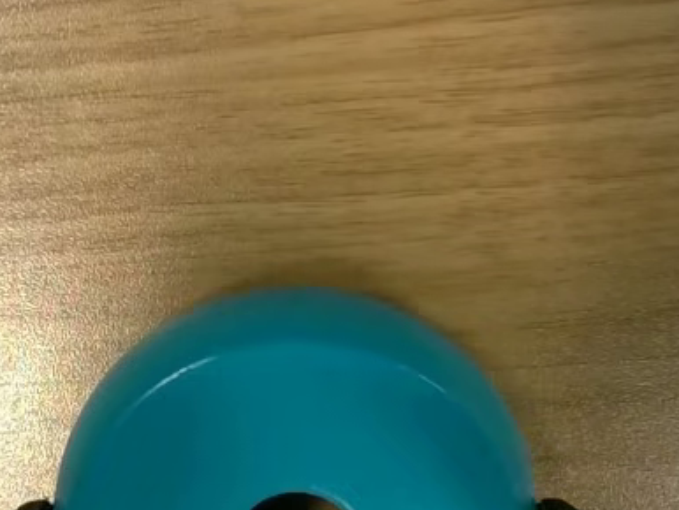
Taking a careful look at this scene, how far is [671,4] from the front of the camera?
96mm

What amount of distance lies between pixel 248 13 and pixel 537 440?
75 millimetres

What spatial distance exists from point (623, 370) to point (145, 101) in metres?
0.079

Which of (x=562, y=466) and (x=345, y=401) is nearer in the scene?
(x=345, y=401)

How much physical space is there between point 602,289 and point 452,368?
1.18 inches

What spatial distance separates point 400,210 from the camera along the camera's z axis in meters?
0.097

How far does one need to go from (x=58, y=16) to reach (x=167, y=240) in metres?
0.033

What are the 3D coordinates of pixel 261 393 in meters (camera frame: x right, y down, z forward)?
(-0.009, 0.016, 0.080)

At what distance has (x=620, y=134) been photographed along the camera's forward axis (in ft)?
0.322

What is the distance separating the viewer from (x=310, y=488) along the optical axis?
82 millimetres

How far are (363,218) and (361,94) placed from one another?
0.017m

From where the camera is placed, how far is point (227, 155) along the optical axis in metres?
0.095

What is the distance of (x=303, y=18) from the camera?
93 millimetres

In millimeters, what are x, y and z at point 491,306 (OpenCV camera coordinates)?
(22, 8, 100)

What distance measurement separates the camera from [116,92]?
92 millimetres

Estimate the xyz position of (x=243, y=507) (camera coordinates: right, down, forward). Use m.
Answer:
(-0.012, 0.031, 0.082)

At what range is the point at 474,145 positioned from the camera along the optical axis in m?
0.097

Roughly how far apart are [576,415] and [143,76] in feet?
0.262

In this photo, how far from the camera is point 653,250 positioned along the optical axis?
0.331 feet
